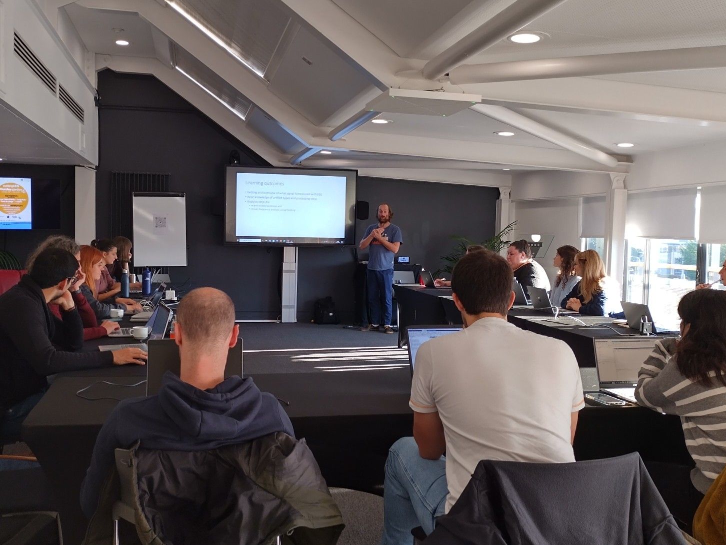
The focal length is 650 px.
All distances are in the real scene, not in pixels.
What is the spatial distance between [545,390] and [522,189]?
9465mm

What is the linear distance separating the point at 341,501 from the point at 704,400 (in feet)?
6.27

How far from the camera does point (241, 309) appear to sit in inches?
391

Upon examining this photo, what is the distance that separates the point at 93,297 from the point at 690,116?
183 inches

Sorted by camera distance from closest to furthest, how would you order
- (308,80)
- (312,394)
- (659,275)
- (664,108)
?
(312,394)
(664,108)
(308,80)
(659,275)

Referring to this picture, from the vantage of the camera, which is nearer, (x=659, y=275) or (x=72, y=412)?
(x=72, y=412)

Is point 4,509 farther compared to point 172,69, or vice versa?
point 172,69

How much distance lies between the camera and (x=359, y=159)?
31.1 ft

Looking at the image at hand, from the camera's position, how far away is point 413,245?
35.7 ft

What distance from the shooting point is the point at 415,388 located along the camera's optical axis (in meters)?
2.01

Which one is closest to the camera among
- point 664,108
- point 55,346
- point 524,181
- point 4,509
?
point 4,509

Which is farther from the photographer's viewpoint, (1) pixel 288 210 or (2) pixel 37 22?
(1) pixel 288 210

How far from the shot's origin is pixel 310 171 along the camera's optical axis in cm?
965

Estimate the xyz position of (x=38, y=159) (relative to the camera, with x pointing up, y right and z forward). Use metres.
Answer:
(1.44, -4.15, 8.05)

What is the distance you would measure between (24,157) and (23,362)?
5.92 meters

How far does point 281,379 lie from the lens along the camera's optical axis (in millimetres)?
2841

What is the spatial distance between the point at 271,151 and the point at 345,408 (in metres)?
7.73

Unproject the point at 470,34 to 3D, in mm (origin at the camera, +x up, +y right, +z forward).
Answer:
(1265, 571, 3456)

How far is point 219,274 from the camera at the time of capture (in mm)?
9867

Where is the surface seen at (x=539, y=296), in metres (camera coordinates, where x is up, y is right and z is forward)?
(-0.20, 1.53, 5.73)

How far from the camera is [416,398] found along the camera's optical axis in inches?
79.1

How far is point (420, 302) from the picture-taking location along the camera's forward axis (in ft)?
24.9

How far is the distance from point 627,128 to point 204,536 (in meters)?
6.18
